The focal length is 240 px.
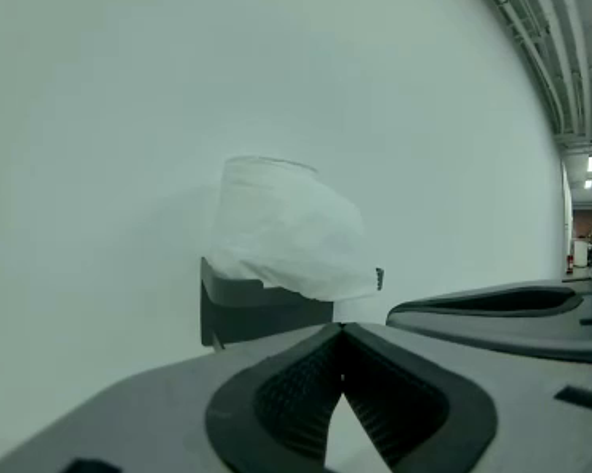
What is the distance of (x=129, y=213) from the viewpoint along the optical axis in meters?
0.218

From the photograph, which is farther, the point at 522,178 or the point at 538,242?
the point at 538,242

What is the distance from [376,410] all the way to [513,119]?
4.595 ft

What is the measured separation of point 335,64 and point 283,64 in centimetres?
9.5

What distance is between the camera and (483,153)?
0.583 metres

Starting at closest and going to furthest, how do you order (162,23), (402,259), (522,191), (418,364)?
(418,364), (162,23), (402,259), (522,191)

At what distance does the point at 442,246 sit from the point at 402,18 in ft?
1.806

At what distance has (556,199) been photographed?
1.659 metres

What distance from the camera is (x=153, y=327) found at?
0.767 feet

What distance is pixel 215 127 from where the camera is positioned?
247mm

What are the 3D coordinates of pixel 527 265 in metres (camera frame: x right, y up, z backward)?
(1.220, -0.198, -0.931)

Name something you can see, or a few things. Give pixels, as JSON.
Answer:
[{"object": "roll", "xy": [283, 224]}]

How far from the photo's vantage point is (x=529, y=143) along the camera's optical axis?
97.0 centimetres

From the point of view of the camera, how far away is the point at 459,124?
19.82 inches

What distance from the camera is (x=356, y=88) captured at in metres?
0.335

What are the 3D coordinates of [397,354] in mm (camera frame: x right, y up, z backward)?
(34, -43, -76)

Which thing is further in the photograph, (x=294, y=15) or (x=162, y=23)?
(x=294, y=15)

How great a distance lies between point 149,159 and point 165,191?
1.41 inches
